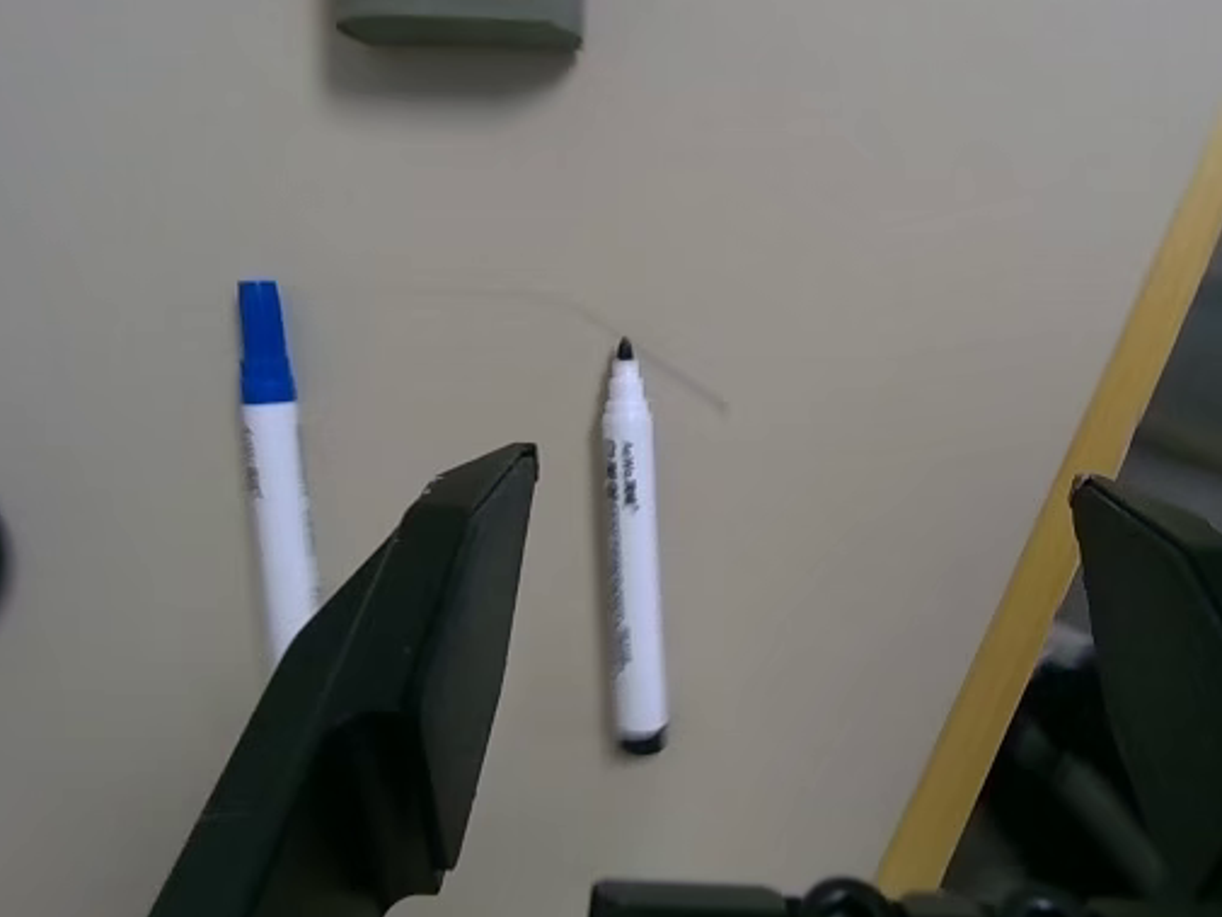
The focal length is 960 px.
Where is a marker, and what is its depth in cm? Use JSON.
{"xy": [630, 422], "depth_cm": 27.3}
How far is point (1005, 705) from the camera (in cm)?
30.4
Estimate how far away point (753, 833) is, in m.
0.301
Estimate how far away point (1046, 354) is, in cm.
29.0
